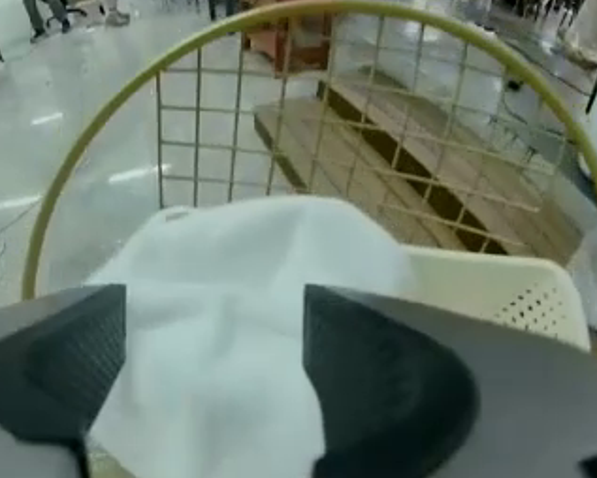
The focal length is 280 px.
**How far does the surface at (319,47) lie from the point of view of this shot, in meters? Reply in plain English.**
From where the picture was taken, the surface at (319,47) is about 1.51 metres away.

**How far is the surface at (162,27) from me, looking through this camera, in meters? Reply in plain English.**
Relative to the camera, the surface at (162,27) sits at a depth of 2.08 metres.

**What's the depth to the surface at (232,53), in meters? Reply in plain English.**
The photo places the surface at (232,53) at a depth of 1.71 metres.

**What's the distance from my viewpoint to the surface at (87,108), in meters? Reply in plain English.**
In camera coordinates, the surface at (87,108) has a depth of 1.24 metres.

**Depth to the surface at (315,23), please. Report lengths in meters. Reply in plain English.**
The camera depth at the surface at (315,23) is 1.38 metres.

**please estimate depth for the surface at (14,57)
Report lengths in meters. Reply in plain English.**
The distance from the camera to the surface at (14,57) is 1.65 metres.

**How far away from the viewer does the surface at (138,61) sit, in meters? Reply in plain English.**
The surface at (138,61) is at a depth of 1.60 metres.

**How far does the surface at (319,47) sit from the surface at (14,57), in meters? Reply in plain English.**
Measured point to point, the surface at (14,57) and the surface at (319,47) are 3.42 metres apart.

